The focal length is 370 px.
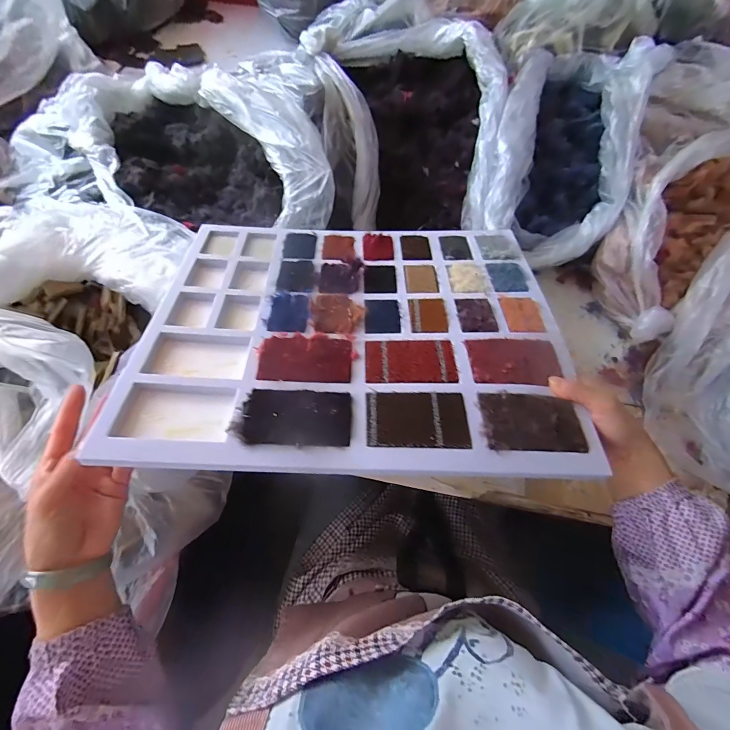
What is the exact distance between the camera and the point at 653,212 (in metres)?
0.476

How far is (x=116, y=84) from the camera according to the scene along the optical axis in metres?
0.609

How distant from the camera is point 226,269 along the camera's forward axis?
1.471ft

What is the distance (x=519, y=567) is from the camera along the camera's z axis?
0.989m

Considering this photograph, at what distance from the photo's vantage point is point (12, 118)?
671 mm

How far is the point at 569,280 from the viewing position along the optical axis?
1.958ft

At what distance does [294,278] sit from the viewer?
1.434 ft

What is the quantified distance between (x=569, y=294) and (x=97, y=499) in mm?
657

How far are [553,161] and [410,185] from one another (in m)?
0.229

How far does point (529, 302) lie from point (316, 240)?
0.280 metres

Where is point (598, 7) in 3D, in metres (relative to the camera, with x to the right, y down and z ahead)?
(0.424, -0.651, 0.668)

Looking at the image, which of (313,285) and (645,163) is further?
(645,163)

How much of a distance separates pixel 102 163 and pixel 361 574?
0.674 metres

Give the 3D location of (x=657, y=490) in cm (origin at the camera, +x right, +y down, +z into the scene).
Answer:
(26.0, 11.2, 32.6)

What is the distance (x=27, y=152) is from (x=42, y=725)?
2.512 feet

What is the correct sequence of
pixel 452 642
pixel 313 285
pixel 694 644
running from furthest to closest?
pixel 313 285
pixel 694 644
pixel 452 642

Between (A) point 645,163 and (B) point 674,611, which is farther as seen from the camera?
(A) point 645,163

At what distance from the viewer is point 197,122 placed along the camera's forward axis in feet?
1.963

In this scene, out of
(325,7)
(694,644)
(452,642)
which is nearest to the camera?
(452,642)

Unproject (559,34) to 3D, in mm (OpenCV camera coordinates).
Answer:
(359, -611, 678)

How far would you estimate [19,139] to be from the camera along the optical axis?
61.0 cm

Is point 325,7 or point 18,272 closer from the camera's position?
point 18,272

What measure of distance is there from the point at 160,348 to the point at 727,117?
824 mm
